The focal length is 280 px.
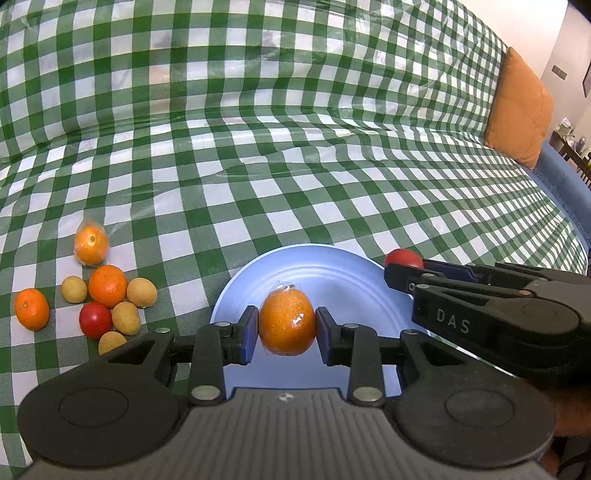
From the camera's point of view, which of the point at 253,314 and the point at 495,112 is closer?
the point at 253,314

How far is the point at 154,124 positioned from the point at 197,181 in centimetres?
16.5

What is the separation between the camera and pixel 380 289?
0.263 meters

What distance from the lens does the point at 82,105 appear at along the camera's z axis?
0.945ft

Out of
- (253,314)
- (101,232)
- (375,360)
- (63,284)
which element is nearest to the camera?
(375,360)

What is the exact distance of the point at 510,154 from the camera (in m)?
0.775

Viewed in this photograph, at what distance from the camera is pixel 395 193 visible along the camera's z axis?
39.6 cm

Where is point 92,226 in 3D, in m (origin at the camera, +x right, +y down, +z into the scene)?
(-0.188, -0.019, 0.212)

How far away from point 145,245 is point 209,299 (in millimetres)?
91

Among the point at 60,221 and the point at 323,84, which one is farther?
the point at 323,84

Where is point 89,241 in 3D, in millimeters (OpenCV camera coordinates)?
(-184, -4, 204)

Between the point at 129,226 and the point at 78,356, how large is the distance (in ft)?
0.485

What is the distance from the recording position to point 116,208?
0.877 feet

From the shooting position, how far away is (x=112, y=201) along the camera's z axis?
0.894 ft

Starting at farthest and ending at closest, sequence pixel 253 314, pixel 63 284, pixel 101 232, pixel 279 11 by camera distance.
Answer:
pixel 279 11 > pixel 101 232 > pixel 63 284 > pixel 253 314

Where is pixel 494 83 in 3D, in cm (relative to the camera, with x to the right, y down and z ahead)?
(74.5, -58.7, 64.3)

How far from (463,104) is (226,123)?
0.712 metres

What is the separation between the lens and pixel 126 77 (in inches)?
11.95

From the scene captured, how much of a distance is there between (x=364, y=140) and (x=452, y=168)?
0.257 m

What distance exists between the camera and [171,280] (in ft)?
0.793

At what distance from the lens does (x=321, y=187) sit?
362mm

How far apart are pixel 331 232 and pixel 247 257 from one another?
105 millimetres

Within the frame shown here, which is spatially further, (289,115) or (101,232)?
(289,115)
